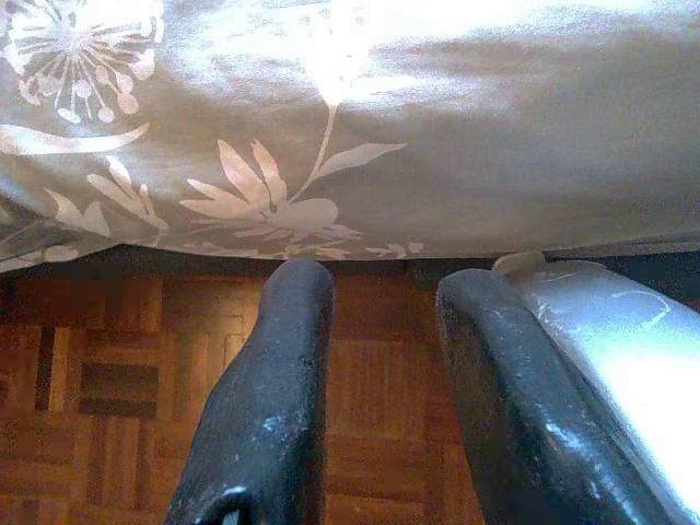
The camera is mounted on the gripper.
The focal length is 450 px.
As far as I can tell, pixel <91, 167> is 21 cm from the camera.
As far as I can tell, pixel <212, 135> is 20 cm from the camera.
As far as I can tell, pixel <640, 150> is 18 cm from the camera.
As far as I can tell, pixel <202, 69> is 18 cm from the camera.
As far as I can tell, pixel <616, 137> is 17 cm from the camera.
As far as I can tell, pixel <405, 465> is 57 cm from the camera.
The camera depth at pixel <326, 193> is 21 cm.
